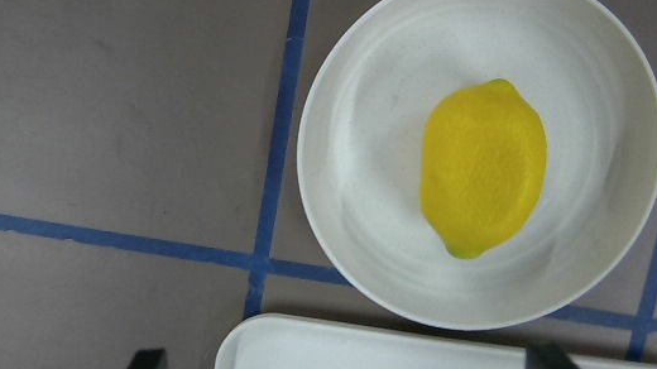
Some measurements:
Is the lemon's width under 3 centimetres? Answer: No.
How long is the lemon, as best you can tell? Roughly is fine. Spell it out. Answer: Nine centimetres.
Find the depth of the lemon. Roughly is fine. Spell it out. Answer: Twenty-eight centimetres.
